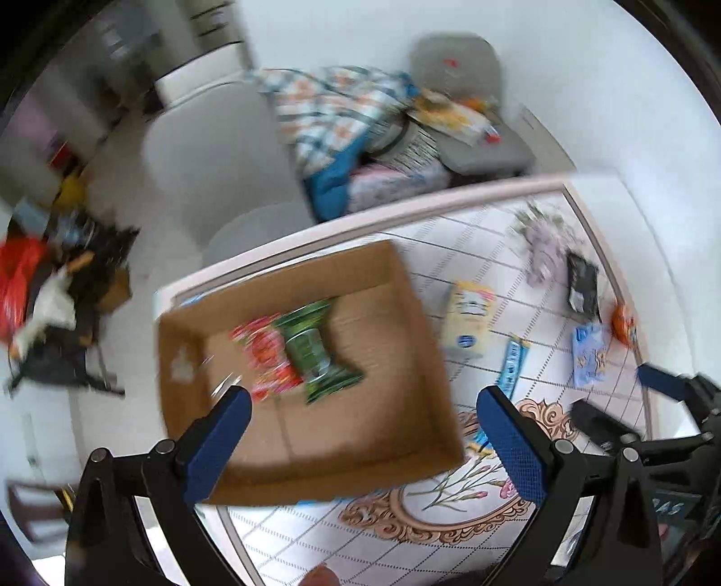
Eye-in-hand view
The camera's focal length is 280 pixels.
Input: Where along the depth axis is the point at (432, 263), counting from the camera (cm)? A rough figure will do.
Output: 39 cm
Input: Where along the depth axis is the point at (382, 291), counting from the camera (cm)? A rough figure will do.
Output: 37 cm
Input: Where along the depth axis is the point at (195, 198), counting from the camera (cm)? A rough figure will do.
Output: 63 cm
